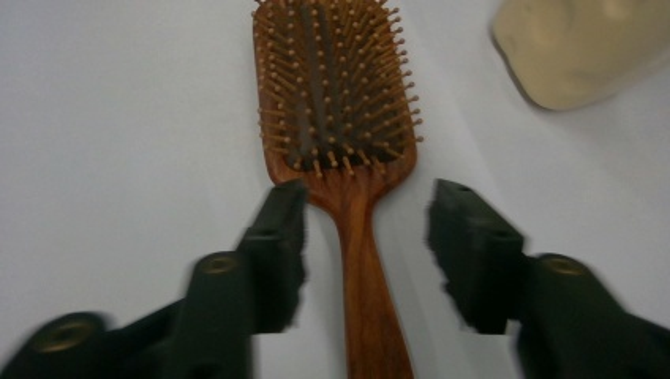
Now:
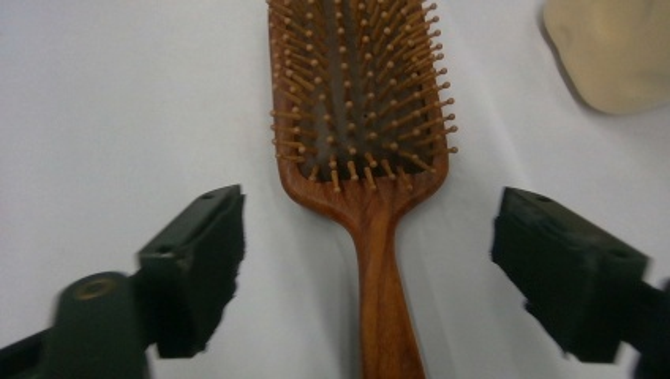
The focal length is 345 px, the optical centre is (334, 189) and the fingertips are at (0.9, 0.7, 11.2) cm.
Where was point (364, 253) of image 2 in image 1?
[345, 233]
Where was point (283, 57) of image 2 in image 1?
[268, 62]
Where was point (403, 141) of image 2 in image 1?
[376, 133]
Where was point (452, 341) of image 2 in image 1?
[427, 313]
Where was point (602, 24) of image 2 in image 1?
[539, 32]
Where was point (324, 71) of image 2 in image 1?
[305, 73]
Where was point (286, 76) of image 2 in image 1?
[271, 78]
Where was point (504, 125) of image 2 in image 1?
[464, 121]
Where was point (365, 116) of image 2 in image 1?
[342, 111]
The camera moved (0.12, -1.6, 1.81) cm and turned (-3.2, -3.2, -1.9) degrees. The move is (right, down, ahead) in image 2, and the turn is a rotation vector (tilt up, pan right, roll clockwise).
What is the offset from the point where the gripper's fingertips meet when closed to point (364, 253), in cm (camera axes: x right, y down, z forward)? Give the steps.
Match in image 1: (345, 233)
Lens distortion: small
Without the rotation = (345, 233) rotated by (3.2, 3.2, 1.9) degrees = (363, 214)
Disparity in y = 214 - 253 = -39 px
Pixels from centre = 214 - 189 = 25 px
Depth = (focal length * move down - pixels from centre * move ahead) / disparity = (345 * (-1.6) - 25 * 1.81) / (-39) = (-552 - 45.25) / (-39) = -597.25 / (-39) = 15.3 cm
Right of the camera = (x - centre x) * depth / focal length = (364 - 334) * 15.3 / 345 = 1.3 cm
Down from the camera = (y - centre y) * depth / focal length = (253 - 189) * 15.3 / 345 = 2.8 cm
From the fingertips = (right, down, depth) - fingertips = (1.3, 2.8, 15.3) - (0.9, 0.7, 11.2) = (0.4, 2.1, 4.1) cm
Between the fingers? no
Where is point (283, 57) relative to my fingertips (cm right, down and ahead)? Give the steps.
Match in image 1: (268, 62)
Lens distortion: small
Without the rotation = (268, 62) rotated by (3.2, 3.2, 1.9) degrees = (291, 39)
Disparity in y = 39 - 57 = -18 px
Pixels from centre = 39 - 189 = -150 px
Depth = (focal length * move down - pixels from centre * move ahead) / disparity = (345 * (-1.6) - (-150) * 1.81) / (-18) = (-552 - (-271.5)) / (-18) = -280.5 / (-18) = 15.6 cm
Right of the camera = (x - centre x) * depth / focal length = (283 - 334) * 15.6 / 345 = -2.3 cm
Down from the camera = (y - centre y) * depth / focal length = (57 - 189) * 15.6 / 345 = -6.0 cm
From the fingertips = (right, down, depth) - fingertips = (-2.3, -6.0, 15.6) - (0.9, 0.7, 11.2) = (-3.2, -6.7, 4.4) cm
Between the fingers? no
